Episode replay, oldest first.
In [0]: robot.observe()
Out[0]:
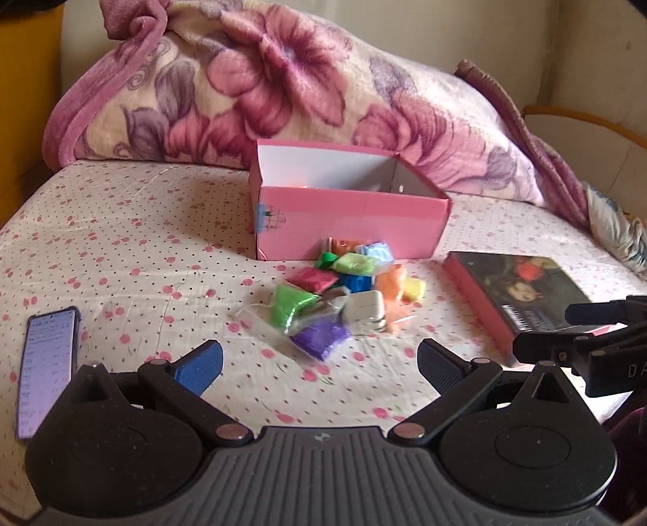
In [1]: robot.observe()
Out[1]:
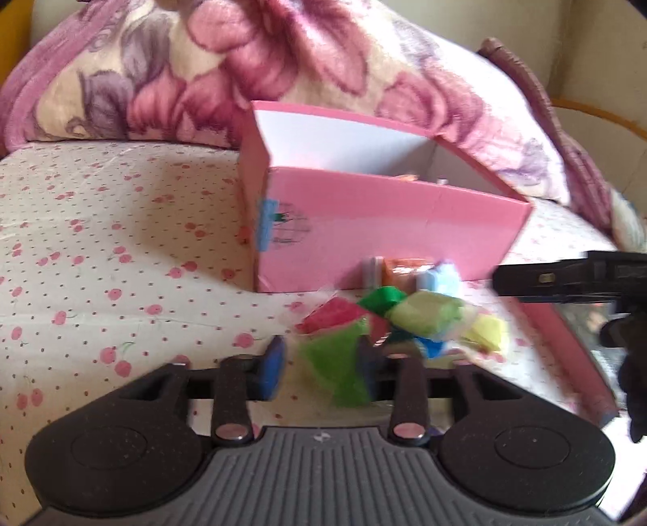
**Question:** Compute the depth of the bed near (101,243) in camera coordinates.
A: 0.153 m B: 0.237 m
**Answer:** B

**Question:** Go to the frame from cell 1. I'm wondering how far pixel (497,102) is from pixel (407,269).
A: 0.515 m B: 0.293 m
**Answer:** A

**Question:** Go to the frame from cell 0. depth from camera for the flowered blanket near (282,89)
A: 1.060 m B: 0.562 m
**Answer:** B

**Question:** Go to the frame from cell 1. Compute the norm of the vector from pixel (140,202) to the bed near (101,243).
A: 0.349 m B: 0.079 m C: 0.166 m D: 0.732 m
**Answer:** B

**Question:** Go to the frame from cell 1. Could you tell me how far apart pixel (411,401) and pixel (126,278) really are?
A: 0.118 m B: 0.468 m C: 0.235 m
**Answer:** C

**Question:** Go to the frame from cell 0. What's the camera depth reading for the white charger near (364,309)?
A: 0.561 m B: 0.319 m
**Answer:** B

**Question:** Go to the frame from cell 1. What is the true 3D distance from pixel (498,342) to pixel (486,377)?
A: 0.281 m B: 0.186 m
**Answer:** B

